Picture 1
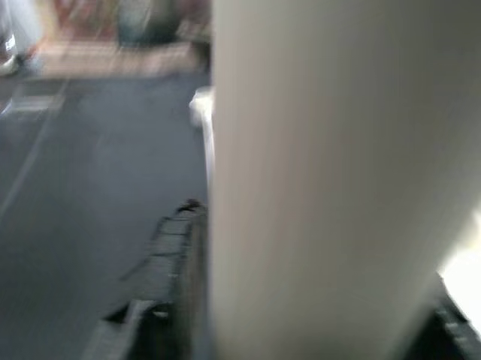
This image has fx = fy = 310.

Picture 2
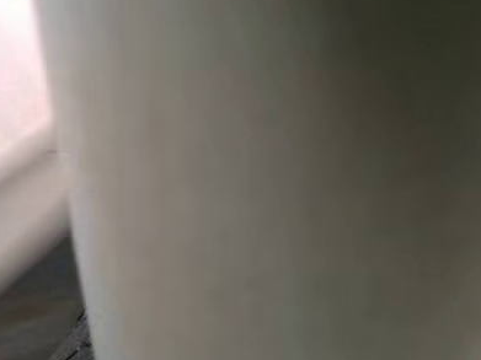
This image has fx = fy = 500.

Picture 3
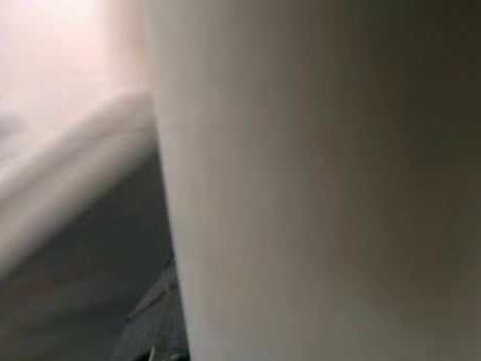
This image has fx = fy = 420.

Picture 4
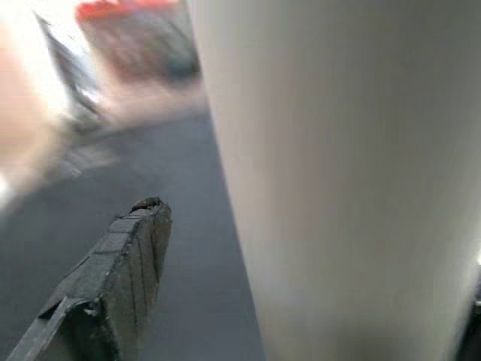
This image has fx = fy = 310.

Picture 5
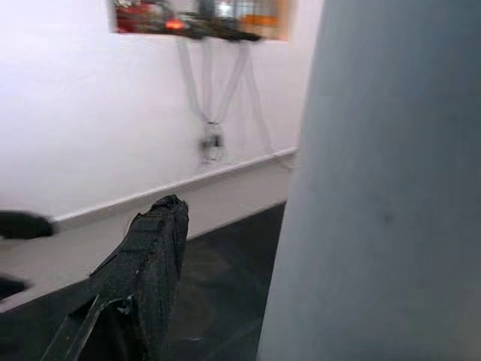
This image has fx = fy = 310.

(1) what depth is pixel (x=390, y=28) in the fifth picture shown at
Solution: The depth is 3.5 centimetres.
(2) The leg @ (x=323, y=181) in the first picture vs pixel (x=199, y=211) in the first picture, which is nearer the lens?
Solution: Going with the leg @ (x=323, y=181) in the first picture.
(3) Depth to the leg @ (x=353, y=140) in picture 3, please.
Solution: It's about 4.0 centimetres away.
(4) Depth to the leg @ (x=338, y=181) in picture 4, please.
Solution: 4.1 centimetres or so.
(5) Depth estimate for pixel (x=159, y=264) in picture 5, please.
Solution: The camera is 7.4 centimetres from pixel (x=159, y=264) in picture 5.
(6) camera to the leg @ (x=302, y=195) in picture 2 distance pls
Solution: Roughly 4.2 centimetres.
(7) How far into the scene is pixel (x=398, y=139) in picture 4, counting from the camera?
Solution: It's roughly 3.7 centimetres from the lens.
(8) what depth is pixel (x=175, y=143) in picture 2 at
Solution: Roughly 4.2 centimetres from the viewpoint.
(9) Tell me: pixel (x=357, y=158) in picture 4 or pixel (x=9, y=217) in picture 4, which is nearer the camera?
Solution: It looks like pixel (x=357, y=158) in picture 4 is nearer.
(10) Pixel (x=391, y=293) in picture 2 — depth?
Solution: I'd estimate 4.5 centimetres.
